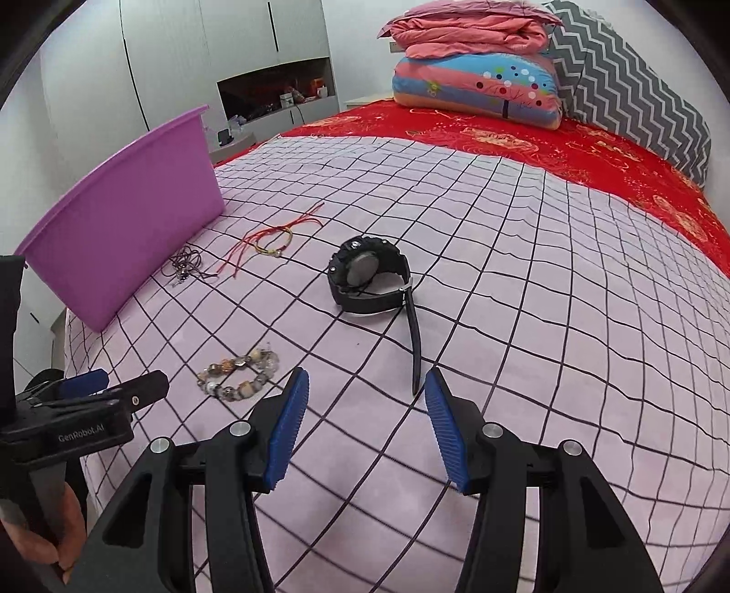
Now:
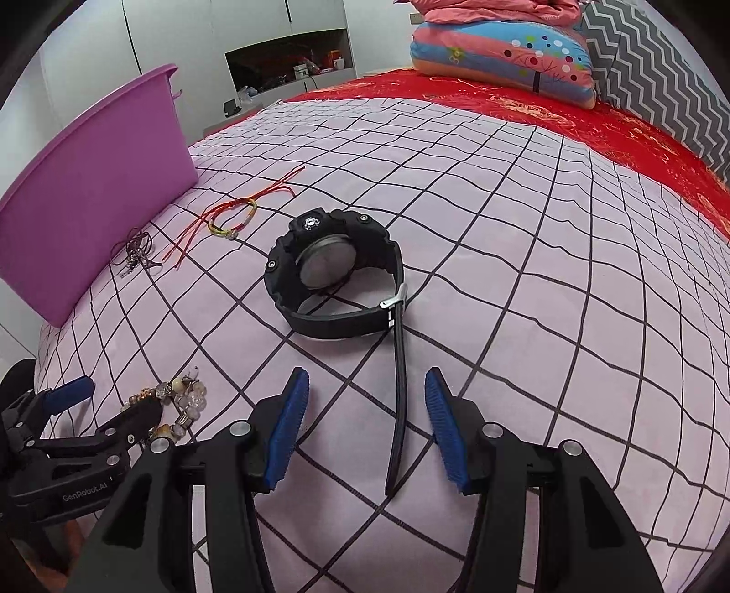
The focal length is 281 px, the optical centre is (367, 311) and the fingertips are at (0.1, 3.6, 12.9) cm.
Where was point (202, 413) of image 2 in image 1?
[275, 374]
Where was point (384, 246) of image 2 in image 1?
[397, 257]
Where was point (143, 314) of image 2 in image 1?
[209, 311]
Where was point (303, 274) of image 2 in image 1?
[348, 277]
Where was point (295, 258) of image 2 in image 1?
[345, 265]
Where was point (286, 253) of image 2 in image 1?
[341, 262]
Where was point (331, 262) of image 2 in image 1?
[360, 271]
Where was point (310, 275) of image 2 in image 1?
[350, 278]
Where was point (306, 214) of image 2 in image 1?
[351, 239]
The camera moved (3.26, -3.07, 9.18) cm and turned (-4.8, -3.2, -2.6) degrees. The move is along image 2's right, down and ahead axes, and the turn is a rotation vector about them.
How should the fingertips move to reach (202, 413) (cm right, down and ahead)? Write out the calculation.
In image 1: (275, 374)
Lens distortion: too large to triangulate
Estimated depth ≈ 12.7 cm
Right of the camera ≈ -9.0 cm
Down from the camera ≈ 5.6 cm
Offset = (right, down, depth) − fingertips = (-9.0, 5.6, 12.7) − (0.1, 3.6, 12.9) = (-9.1, 2.0, -0.2) cm
Is that point where the fingertips would close? no
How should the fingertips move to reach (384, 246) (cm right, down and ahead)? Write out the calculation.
In image 1: (397, 257)
Lens distortion: small
With the camera's turn undone = (397, 257) rotated by (4.8, 3.2, 2.6) degrees = (417, 233)
Shift in x = 417 − 384 = 33 px
Pixels from centre = 417 − 367 = 50 px
Depth = (focal length × move right − pixels from centre × move ahead) ÷ shift = (281 × 3.26 − 50 × 9.18) ÷ 33 = (916.06 − 459) ÷ 33 = 457.06 ÷ 33 = 13.9 cm
Right of the camera = (x − centre x) × depth ÷ focal length = (384 − 367) × 13.9 ÷ 281 = 0.8 cm
Down from the camera = (y − centre y) × depth ÷ focal length = (246 − 311) × 13.9 ÷ 281 = -3.2 cm
Offset = (right, down, depth) − fingertips = (0.8, -3.2, 13.9) − (0.1, 3.6, 12.9) = (0.7, -6.8, 1.0) cm
Is that point where the fingertips would close? no
